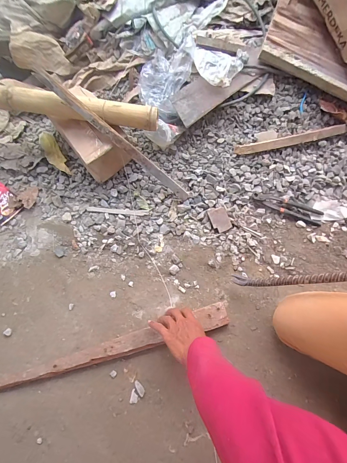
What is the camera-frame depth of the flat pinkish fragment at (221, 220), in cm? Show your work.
Edge pixels: (213, 208), (224, 232)
Physical span across the view ≈ 7.9 cm
Span in pixels = √((224 - 213)² + (232 - 208)²) = 26 px
Focal length ≈ 250 px
Depth = focal length × physical span / span in pixels = 250 × 7.9 / 26 = 76.0 cm
